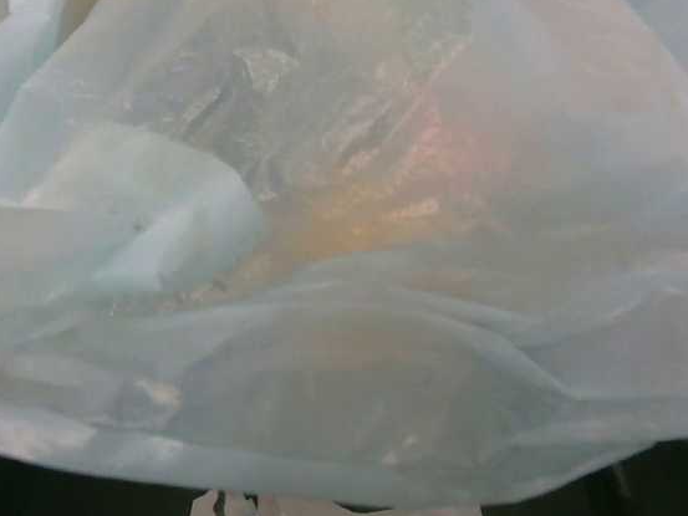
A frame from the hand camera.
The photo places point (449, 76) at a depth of 17.7 cm.
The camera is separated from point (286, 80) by 17.2 cm.
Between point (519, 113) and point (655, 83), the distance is 5.4 cm.
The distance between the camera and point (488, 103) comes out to 17.4 cm.
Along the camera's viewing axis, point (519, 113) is 17.3 cm out.
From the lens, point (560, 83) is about 18.0 cm away.
